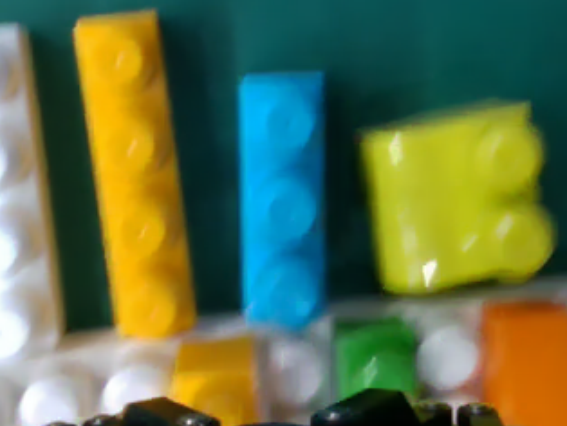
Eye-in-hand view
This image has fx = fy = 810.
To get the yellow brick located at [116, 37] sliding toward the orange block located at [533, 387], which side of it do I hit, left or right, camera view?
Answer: left
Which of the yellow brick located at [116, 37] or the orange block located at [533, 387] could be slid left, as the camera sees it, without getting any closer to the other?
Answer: the yellow brick
